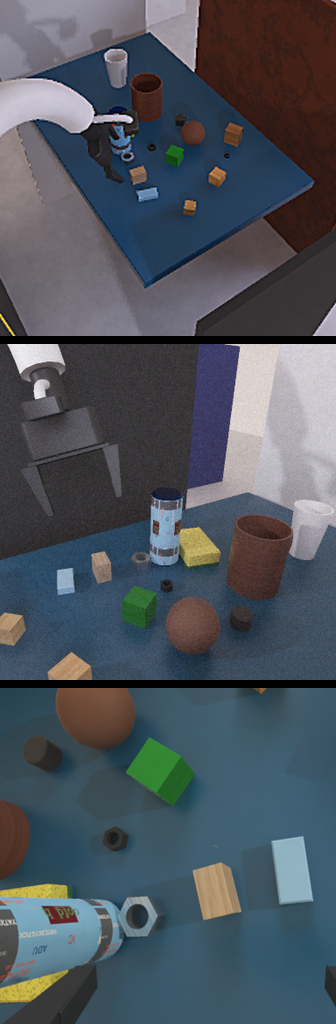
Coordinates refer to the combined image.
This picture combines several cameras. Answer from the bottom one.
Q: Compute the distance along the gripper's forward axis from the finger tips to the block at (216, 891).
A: 8.6 centimeters
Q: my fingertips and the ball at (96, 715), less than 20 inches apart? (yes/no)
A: yes
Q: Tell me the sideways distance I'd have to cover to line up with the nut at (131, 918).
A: left by 7.0 centimeters
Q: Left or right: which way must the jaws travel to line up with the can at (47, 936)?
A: left
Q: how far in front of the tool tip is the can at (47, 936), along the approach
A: 4.5 centimeters
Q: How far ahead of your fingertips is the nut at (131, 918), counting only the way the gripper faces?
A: 12.2 centimeters
